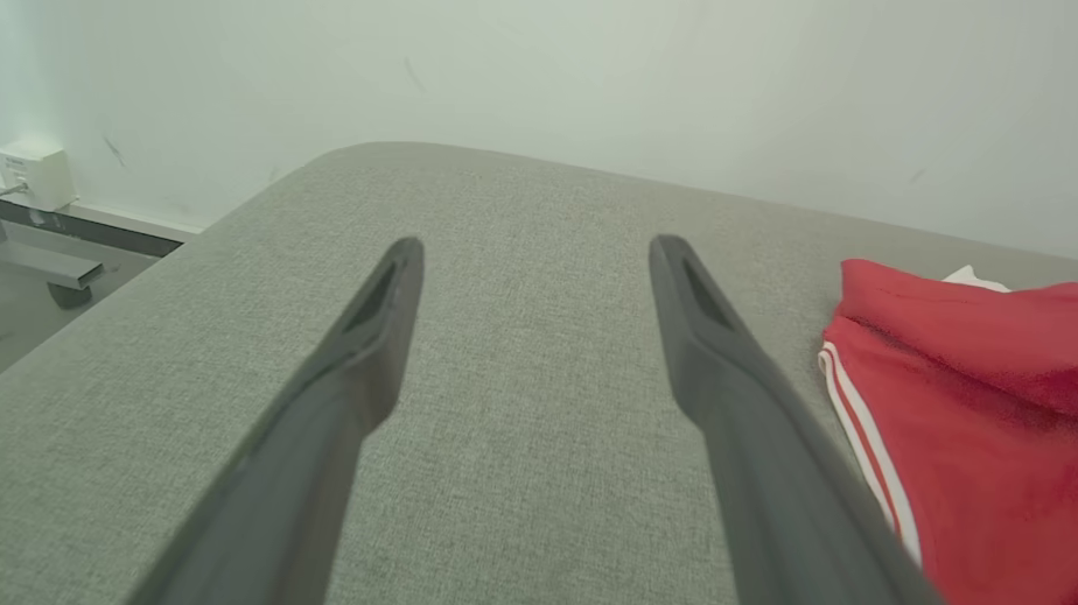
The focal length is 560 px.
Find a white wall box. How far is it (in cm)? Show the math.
Pixel: (32, 171)
Edge pixels: (24, 138), (52, 211)
Size in the image = sqrt((52 - 24)^2 + (211 - 138)^2) = 78 px
Physical size ≈ 11.6 cm
Distance = focal length * physical size / size in the image = 560 * 11.6 / 78 = 83.3 cm
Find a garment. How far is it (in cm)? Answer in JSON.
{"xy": [1052, 423], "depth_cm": 25.2}
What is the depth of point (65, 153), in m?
0.83
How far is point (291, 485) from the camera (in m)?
0.06
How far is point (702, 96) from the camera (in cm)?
61.8
